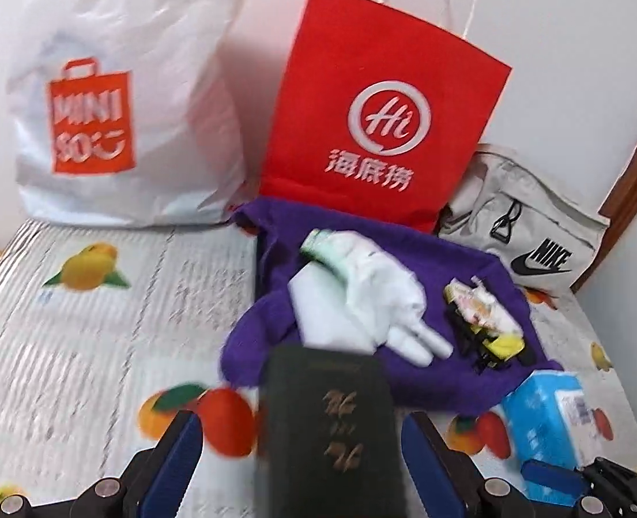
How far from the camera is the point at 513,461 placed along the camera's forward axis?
10.18 inches

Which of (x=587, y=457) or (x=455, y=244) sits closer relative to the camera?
(x=587, y=457)

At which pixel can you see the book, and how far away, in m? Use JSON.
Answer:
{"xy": [328, 444], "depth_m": 0.168}

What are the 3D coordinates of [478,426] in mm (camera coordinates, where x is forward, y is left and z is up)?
(277, -151, -148)

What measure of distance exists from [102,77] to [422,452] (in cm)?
30.0

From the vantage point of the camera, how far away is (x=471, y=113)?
1.138 feet

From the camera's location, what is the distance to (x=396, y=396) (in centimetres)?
25.9

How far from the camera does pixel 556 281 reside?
0.498 meters

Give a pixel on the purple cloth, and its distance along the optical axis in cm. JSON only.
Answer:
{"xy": [435, 381], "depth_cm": 25.9}

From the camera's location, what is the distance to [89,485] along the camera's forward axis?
0.151 metres

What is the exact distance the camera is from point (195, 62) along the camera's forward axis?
0.751ft

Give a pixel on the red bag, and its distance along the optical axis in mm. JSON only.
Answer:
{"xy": [383, 115], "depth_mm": 347}

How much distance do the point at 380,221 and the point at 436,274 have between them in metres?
0.100

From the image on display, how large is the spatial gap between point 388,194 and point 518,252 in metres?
0.221

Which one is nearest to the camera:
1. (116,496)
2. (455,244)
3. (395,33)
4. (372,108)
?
(116,496)

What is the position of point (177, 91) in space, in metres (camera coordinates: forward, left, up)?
(0.234, 0.103, 0.132)

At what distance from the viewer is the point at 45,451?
0.154m

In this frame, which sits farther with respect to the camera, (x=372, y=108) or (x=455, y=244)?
(x=455, y=244)

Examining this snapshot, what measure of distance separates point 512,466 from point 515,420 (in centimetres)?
4.6

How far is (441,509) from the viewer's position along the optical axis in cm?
6.8
